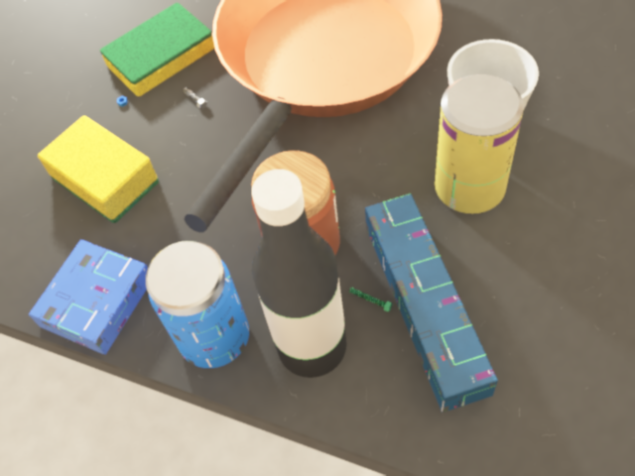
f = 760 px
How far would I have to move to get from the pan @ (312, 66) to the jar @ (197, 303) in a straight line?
about 0.361 meters
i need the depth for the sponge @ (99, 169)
about 0.723 meters
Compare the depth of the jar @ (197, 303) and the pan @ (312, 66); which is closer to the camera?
the jar
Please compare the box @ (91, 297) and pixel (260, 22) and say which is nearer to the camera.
the box @ (91, 297)
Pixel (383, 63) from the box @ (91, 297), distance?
about 0.387 meters
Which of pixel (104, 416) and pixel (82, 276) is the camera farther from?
pixel (104, 416)
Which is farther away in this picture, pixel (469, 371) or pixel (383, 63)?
pixel (383, 63)
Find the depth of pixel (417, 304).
about 0.622 meters
